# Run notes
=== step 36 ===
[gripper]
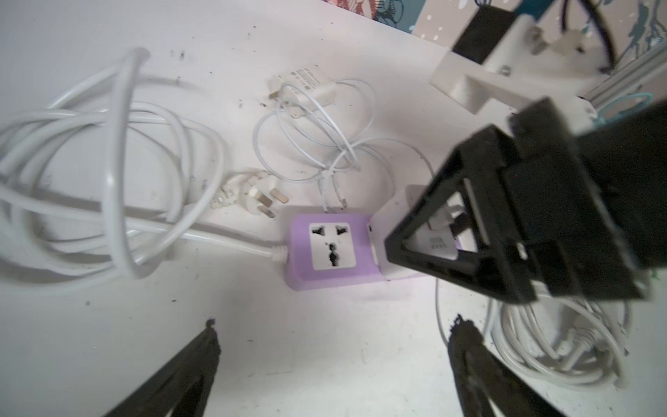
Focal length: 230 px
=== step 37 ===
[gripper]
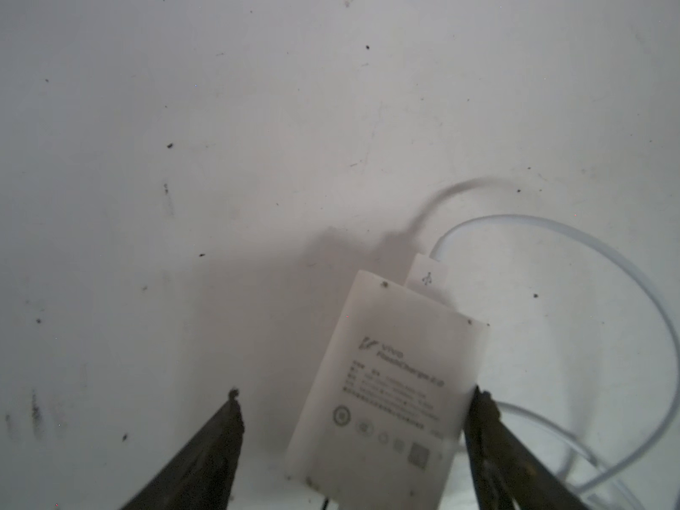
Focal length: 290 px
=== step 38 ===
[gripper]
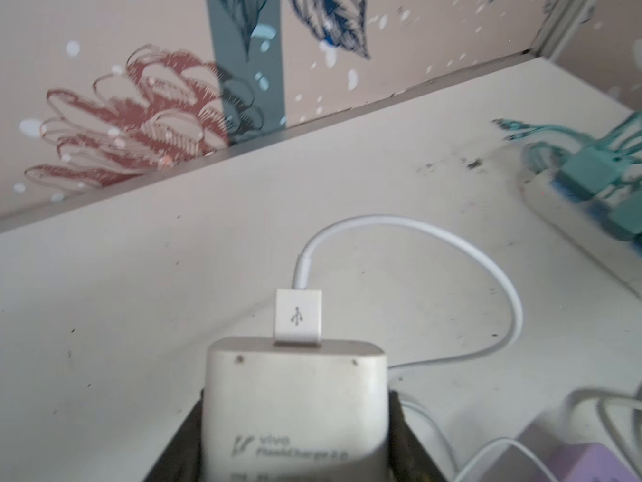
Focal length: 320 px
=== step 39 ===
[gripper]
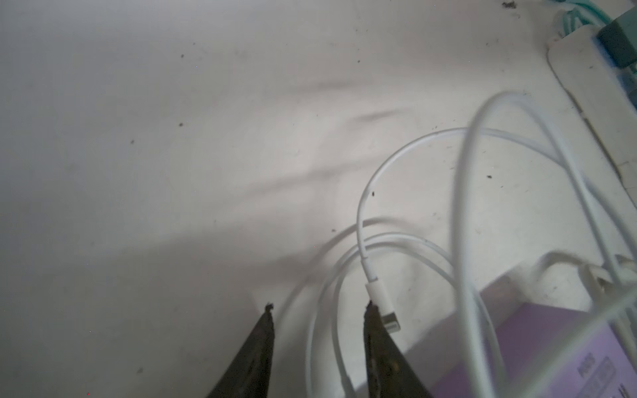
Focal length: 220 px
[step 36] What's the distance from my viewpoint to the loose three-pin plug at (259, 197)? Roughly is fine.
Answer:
Around 7 inches.
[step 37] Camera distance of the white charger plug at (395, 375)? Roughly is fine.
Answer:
It's about 3 inches away.
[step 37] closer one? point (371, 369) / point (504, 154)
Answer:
Point (371, 369) is closer.
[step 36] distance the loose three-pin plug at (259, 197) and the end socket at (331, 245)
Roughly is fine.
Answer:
approx 3 inches
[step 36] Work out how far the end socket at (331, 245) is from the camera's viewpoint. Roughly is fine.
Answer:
I'd say 7 inches.
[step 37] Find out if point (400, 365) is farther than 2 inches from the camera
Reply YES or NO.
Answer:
YES
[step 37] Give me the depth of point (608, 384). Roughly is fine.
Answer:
Estimated at 4 inches.
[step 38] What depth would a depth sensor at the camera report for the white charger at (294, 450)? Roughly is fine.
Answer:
It's roughly 3 inches from the lens.
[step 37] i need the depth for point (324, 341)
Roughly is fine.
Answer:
Around 4 inches.
